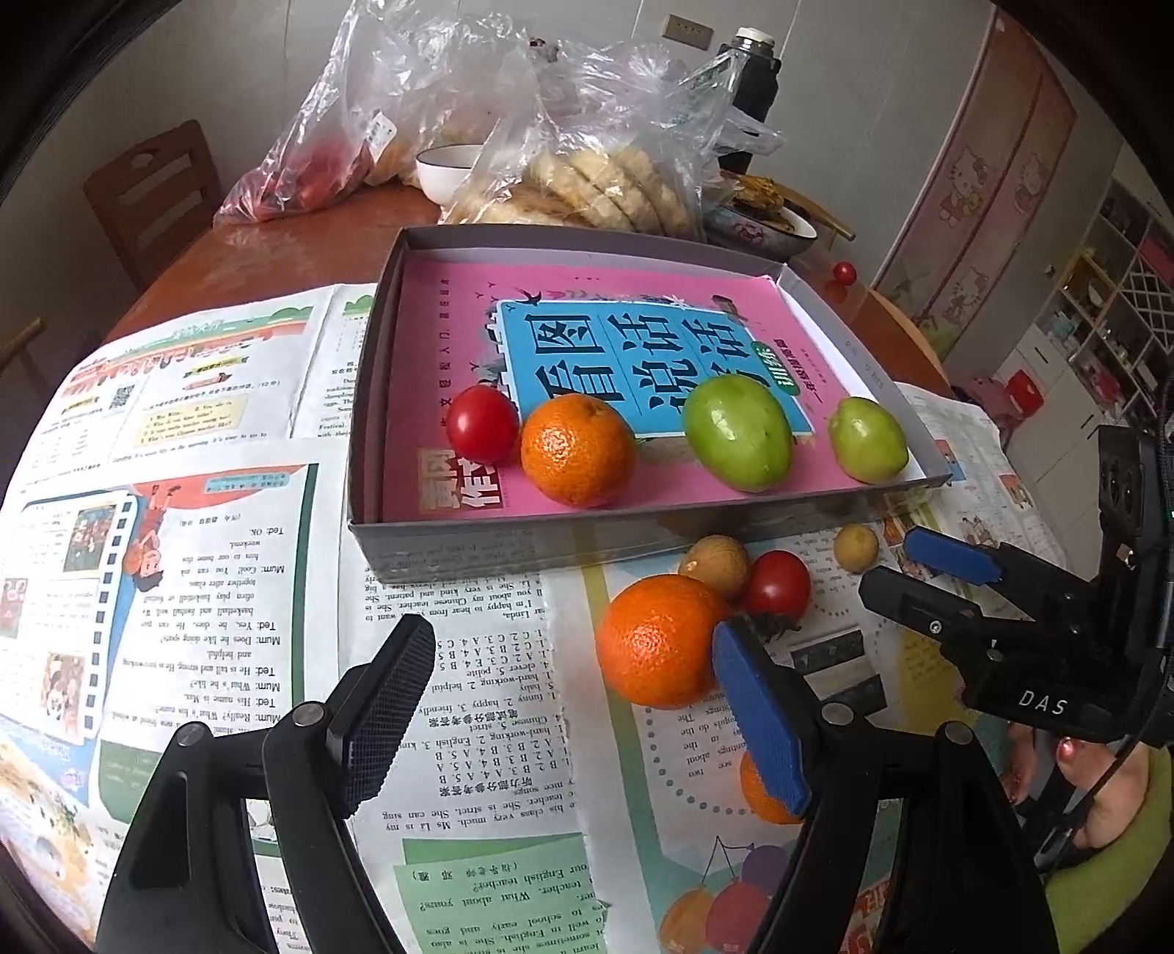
If the only one of the tangerine located at (764, 806) and the cherry tomato located at (483, 419) left unmoved is the one nearest the lens, is the tangerine located at (764, 806) left unmoved? yes
With +z pointing forward from the camera, does the tangerine located at (764, 806) have the greater z coordinate compared with the cherry tomato located at (483, 419)? no
Excluding the object nearer the left edge of the view, which one remains, the orange located at (577, 442) or the tangerine located at (764, 806)? the tangerine
Listing them right to left as the camera sees them, which should I name first, the orange located at (577, 442) or the tangerine located at (764, 806)? the tangerine
